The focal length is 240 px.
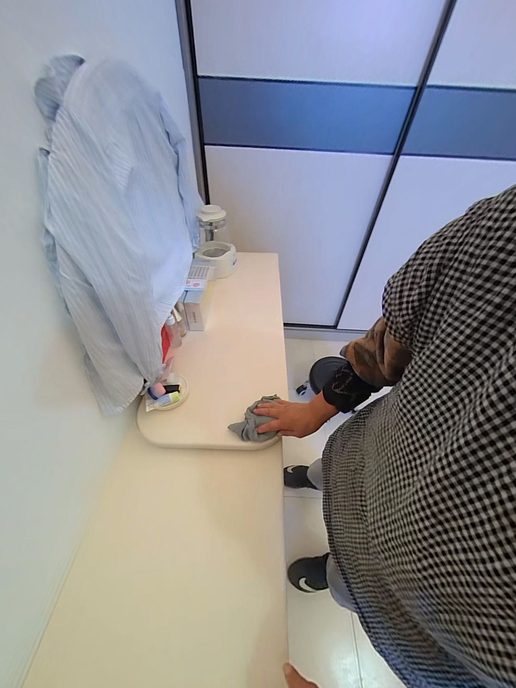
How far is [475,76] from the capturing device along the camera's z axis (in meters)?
1.030

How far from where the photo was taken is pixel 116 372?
0.503 m

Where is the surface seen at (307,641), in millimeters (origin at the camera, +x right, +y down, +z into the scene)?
(168, 1015, 834)

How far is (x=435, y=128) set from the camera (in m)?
1.117

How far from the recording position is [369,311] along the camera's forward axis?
1.745 metres

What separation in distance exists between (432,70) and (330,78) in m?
0.403

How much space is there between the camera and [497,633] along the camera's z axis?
0.164 metres

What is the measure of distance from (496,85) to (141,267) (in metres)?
1.740

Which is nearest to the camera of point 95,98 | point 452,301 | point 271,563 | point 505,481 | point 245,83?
point 505,481

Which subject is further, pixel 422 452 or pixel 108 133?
pixel 108 133

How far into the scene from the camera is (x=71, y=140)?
362 millimetres

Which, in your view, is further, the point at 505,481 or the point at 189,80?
the point at 189,80

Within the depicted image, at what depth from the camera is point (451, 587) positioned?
18.7cm

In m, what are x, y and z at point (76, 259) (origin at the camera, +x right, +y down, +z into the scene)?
(-0.278, -0.129, 0.374)

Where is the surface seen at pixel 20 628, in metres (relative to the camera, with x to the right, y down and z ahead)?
(-0.349, 0.419, 0.360)

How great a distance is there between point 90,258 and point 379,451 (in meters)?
0.496

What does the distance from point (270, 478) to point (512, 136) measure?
196.9cm

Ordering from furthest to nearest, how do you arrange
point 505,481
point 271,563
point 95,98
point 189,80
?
point 189,80, point 271,563, point 95,98, point 505,481

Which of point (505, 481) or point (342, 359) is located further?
point (342, 359)

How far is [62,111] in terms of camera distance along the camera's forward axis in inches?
14.16

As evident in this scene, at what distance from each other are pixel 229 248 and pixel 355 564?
107.4cm

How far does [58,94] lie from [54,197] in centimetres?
15.5

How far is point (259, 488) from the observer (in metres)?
0.578
